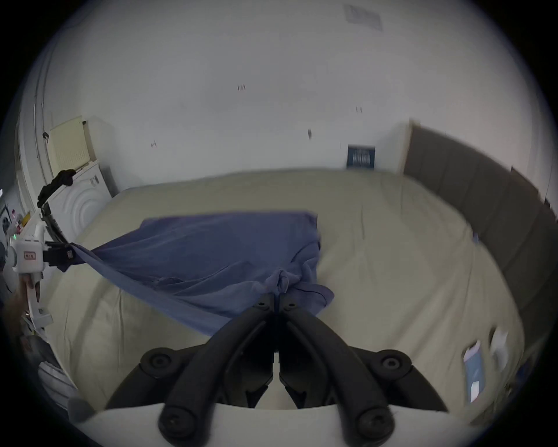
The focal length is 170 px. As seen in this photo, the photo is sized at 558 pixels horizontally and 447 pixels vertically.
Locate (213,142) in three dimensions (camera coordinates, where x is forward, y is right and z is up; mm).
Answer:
(836, -378, 472)

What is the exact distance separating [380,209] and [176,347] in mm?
541

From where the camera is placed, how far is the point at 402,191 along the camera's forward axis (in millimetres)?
445

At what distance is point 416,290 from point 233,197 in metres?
0.540

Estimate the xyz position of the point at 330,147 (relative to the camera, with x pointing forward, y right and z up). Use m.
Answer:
(0.856, 0.293, 0.434)

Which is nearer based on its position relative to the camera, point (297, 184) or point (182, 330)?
point (182, 330)

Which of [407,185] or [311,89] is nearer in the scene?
[407,185]

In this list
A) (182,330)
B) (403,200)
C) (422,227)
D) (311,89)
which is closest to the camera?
(182,330)

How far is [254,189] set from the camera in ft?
1.788

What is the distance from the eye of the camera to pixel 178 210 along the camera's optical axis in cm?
50.2

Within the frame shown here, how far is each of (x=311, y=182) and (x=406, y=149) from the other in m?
0.782

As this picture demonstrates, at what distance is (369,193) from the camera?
0.454 metres

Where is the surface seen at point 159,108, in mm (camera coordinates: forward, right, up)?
(659, -715, 689)

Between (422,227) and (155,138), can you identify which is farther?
(155,138)

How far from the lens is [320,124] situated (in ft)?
2.532

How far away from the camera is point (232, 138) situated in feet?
2.716

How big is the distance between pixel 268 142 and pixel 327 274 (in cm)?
79.9

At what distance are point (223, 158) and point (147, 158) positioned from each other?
0.601 meters

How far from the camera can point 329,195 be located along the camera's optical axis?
0.472 meters

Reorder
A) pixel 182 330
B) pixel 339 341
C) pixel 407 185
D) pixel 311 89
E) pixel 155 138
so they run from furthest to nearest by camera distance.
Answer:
pixel 155 138 → pixel 311 89 → pixel 407 185 → pixel 182 330 → pixel 339 341

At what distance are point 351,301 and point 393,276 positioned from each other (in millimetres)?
100

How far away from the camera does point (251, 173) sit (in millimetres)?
665

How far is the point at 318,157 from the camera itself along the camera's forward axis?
0.806 meters
